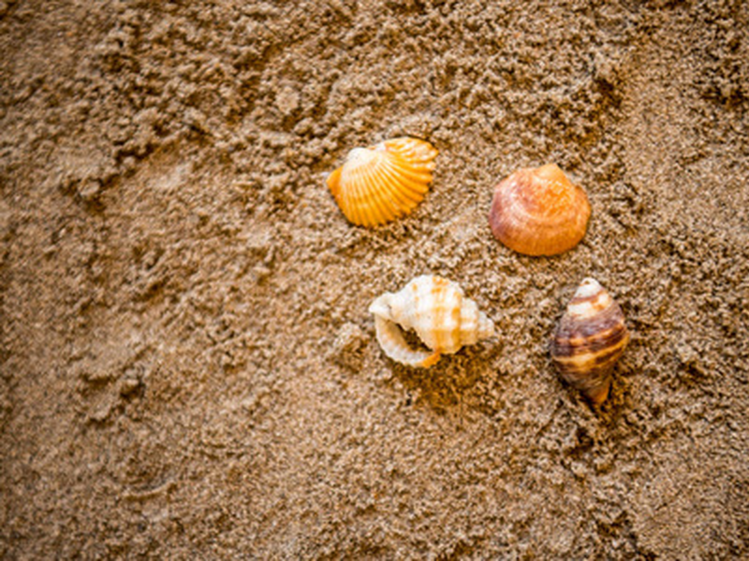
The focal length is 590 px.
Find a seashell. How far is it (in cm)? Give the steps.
Pixel: (590, 341)
Edges: (587, 397), (592, 279)
Apparent span = √((592 − 587)² + (397 − 279)²) = 118 px
Actual span ≈ 2.8 cm
Distance = focal length × actual span / apparent span = 590 × 2.8 / 118 = 14.0 cm
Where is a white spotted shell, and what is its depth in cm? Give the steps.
Pixel: (427, 320)
Edges: (375, 324), (487, 318)
Apparent span = √((487 − 375)² + (324 − 318)²) = 112 px
Actual span ≈ 2.7 cm
Distance = focal length × actual span / apparent span = 590 × 2.7 / 112 = 14.2 cm
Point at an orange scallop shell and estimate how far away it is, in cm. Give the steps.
Pixel: (382, 180)
Edges: (339, 204), (437, 150)
Apparent span = √((437 − 339)² + (204 − 150)²) = 112 px
Actual span ≈ 2.9 cm
Distance = focal length × actual span / apparent span = 590 × 2.9 / 112 = 15.3 cm
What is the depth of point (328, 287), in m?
0.158
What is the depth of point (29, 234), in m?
0.164
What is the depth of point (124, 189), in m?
0.164
